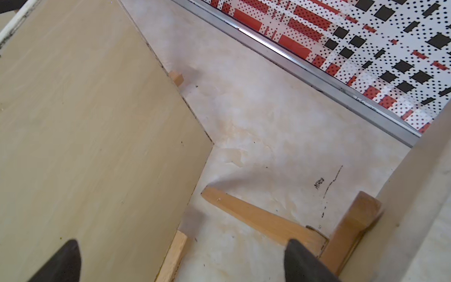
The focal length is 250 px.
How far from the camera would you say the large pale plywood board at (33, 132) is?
It's about 148 millimetres away.
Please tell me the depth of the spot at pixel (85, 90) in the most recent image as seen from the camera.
It's 175 millimetres away.
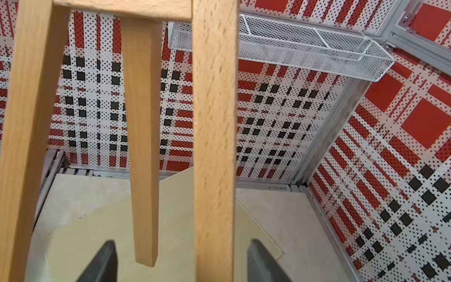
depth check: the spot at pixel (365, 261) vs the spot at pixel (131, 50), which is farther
The more distant is the spot at pixel (365, 261).
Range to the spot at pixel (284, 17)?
I'd estimate 556 millimetres.
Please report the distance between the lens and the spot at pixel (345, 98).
I'd say 722 millimetres.
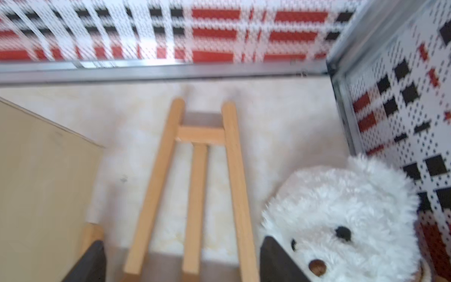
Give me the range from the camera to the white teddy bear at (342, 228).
254 millimetres, roughly.
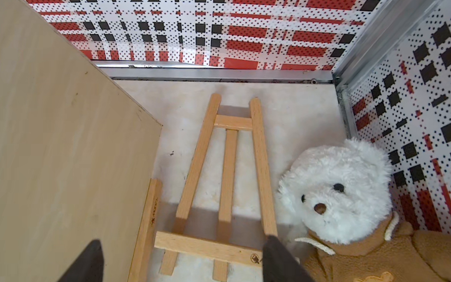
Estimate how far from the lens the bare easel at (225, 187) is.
421 millimetres, roughly.
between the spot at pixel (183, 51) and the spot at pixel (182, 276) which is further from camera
The spot at pixel (183, 51) is deeper.
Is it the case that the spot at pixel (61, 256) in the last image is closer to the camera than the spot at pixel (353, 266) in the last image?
yes
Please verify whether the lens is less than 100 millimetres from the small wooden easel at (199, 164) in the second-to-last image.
no
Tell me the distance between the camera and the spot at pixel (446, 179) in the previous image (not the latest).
Roughly 313 millimetres.
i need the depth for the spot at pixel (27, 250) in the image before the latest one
It's roughly 199 millimetres from the lens.
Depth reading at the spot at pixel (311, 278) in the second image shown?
The depth is 642 millimetres.
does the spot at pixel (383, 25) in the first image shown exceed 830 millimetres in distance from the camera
no
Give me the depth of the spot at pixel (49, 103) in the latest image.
Maybe 208 millimetres.
